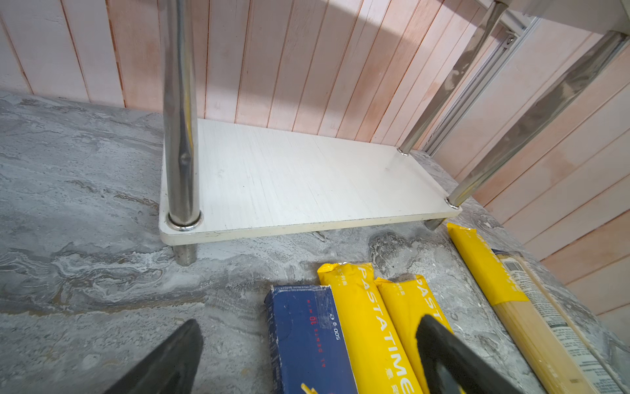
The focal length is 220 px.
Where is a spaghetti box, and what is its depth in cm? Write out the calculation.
Pixel: (307, 343)
Edge pixels: (269, 344), (343, 337)
Span in pixels = √((343 - 269)² + (344 - 337)²) = 74 px
True span ≈ 7.0 cm
Distance = focal length × true span / span in pixels = 220 × 7.0 / 74 = 20.8 cm
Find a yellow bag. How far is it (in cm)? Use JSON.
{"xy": [381, 367], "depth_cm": 21.9}
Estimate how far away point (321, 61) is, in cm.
49.7
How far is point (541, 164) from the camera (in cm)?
58.8
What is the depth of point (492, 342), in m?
0.33
